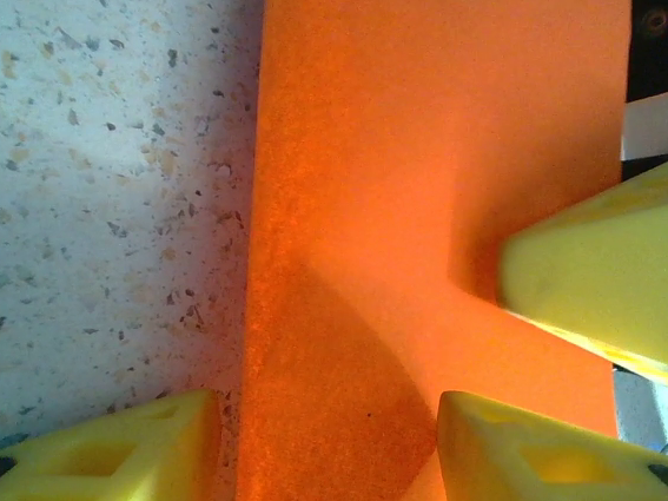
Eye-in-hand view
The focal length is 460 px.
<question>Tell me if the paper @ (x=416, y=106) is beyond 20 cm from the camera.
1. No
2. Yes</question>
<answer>1</answer>
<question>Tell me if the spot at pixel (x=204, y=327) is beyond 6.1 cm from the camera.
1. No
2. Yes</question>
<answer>2</answer>
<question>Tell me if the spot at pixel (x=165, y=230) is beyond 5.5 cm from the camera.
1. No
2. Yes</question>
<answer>2</answer>
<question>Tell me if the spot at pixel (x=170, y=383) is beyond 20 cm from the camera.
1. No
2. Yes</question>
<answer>1</answer>
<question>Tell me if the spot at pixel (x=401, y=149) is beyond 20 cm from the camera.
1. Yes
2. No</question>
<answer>2</answer>
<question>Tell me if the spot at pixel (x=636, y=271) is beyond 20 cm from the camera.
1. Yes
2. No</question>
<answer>2</answer>
